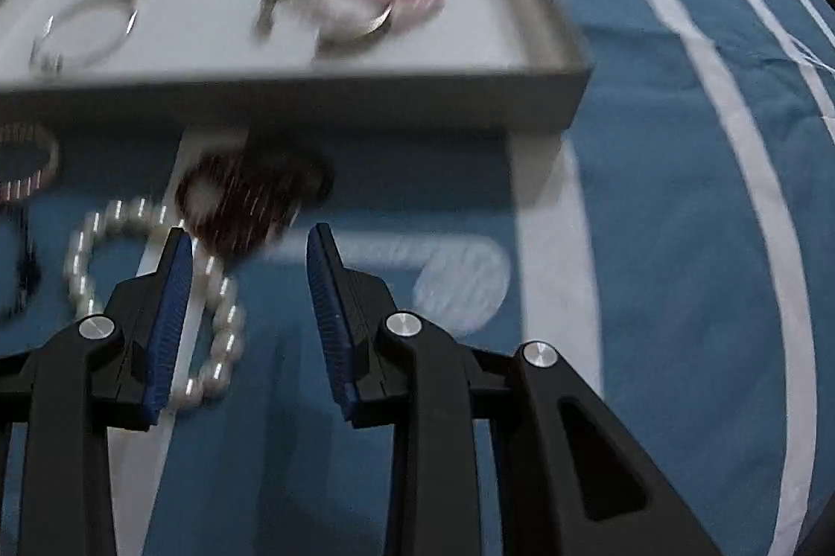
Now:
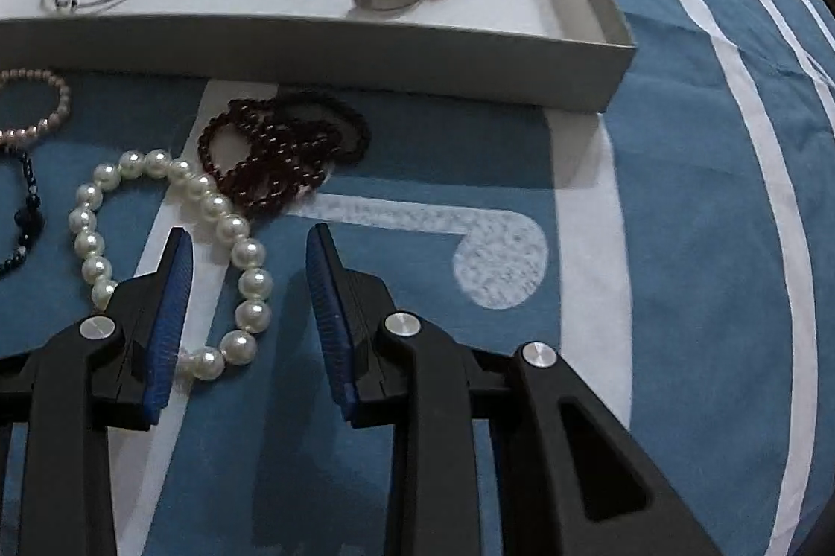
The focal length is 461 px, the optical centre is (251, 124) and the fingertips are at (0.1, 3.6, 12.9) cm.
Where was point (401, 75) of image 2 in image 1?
[360, 116]
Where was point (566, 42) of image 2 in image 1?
[523, 68]
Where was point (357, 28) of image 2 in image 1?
[320, 72]
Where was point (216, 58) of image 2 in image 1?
[190, 109]
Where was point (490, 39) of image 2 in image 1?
[449, 72]
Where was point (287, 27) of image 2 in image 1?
[254, 75]
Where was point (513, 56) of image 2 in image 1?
[472, 86]
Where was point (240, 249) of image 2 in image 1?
[212, 293]
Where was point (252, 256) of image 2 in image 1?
[224, 297]
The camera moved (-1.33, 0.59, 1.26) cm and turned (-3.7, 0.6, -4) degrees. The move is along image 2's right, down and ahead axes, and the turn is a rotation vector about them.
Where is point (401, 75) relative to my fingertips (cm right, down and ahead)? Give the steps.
In image 1: (360, 116)
Lens distortion: too large to triangulate
Estimated depth ~ 15.2 cm
Right of the camera ~ 5.2 cm
Down from the camera ~ -1.7 cm
From the fingertips = (right, down, depth) - fingertips = (5.2, -1.7, 15.2) - (0.1, 3.6, 12.9) = (5.1, -5.3, 2.3) cm
Would closing now pinch that exact spot? no
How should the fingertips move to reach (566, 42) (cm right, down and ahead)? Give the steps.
In image 1: (523, 68)
Lens distortion: too large to triangulate
Estimated depth ~ 12.1 cm
Right of the camera ~ 10.1 cm
Down from the camera ~ -2.6 cm
From the fingertips = (right, down, depth) - fingertips = (10.1, -2.6, 12.1) - (0.1, 3.6, 12.9) = (10.0, -6.2, -0.8) cm
Would closing now pinch that exact spot? no
